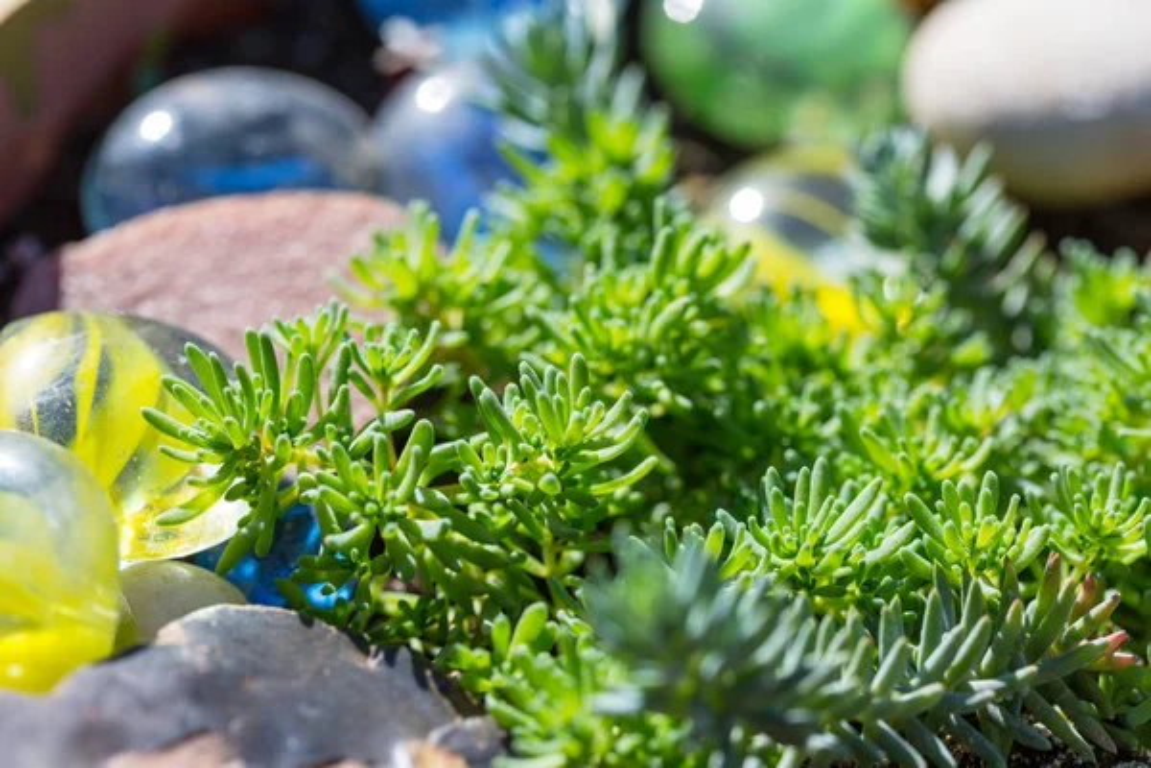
Q1. How much length does the clear glass marble at pixel column 227, row 144 have?
A1. ~0.028 metres

Q2. Which is the closer of the two, the clear glass marble at pixel column 227, row 144 or the pebble at pixel column 171, row 594?
A2. the pebble

Q3. How far off is the brown rock at pixel column 225, row 262 from the clear glass marble at pixel column 227, row 144?
A3. ~0.023 metres

